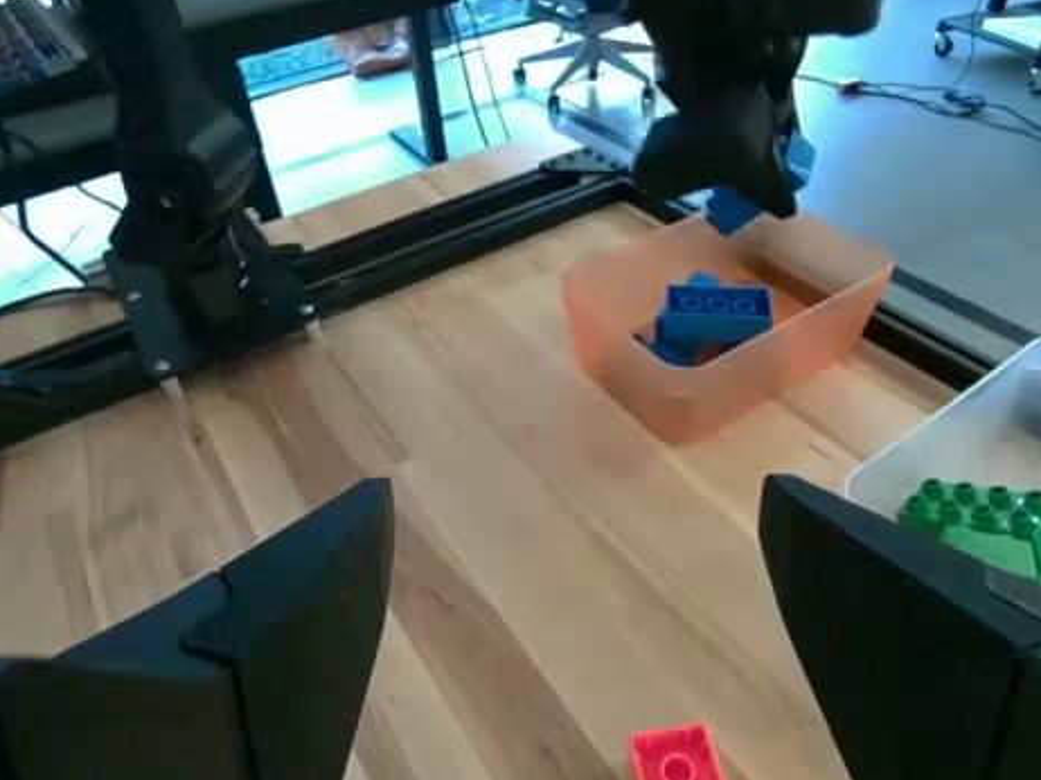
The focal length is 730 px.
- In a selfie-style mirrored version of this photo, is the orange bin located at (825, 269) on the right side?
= no
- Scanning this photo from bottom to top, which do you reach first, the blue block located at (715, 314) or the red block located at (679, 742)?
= the red block
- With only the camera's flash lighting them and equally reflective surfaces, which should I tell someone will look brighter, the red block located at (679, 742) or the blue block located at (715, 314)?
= the red block
